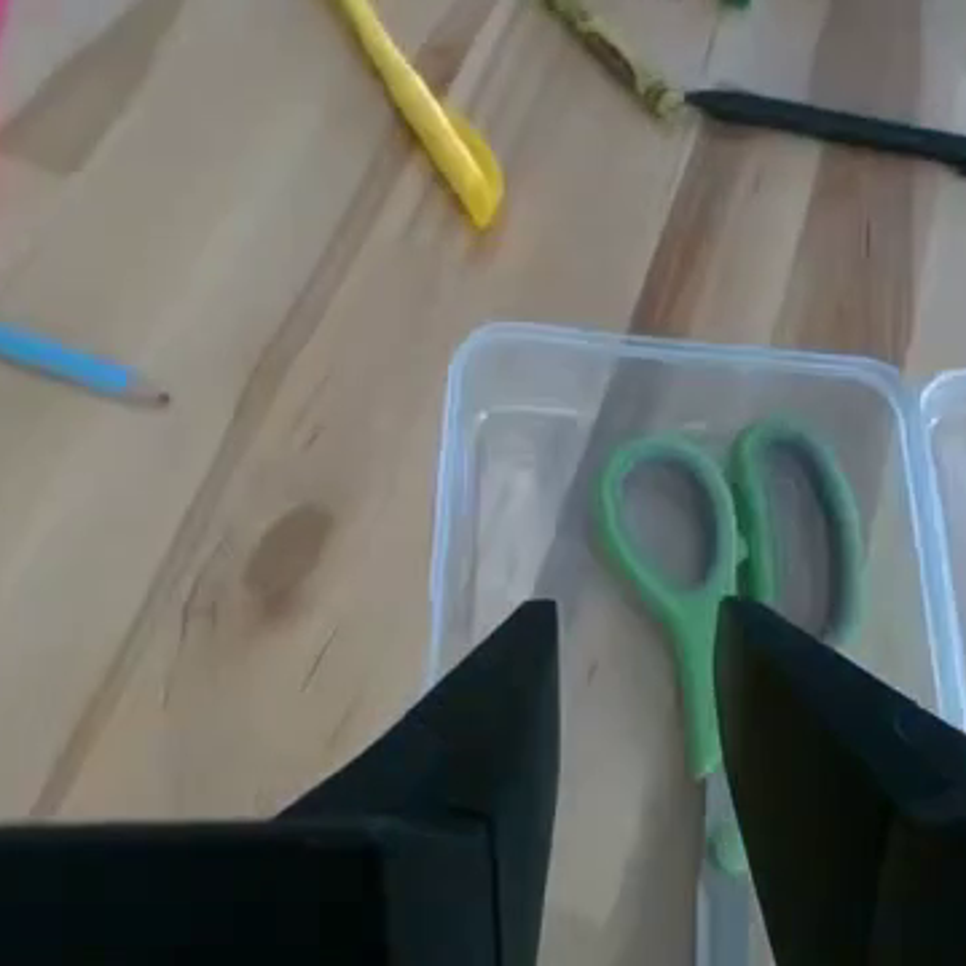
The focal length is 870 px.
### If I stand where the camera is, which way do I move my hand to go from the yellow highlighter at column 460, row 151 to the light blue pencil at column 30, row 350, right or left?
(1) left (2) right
(1) left

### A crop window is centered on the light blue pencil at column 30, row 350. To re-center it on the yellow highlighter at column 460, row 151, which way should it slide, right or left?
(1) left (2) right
(2) right

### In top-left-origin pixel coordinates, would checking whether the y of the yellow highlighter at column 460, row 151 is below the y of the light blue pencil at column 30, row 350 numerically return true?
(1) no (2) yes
(2) yes

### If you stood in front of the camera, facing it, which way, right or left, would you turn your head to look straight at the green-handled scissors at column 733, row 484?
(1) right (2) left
(2) left

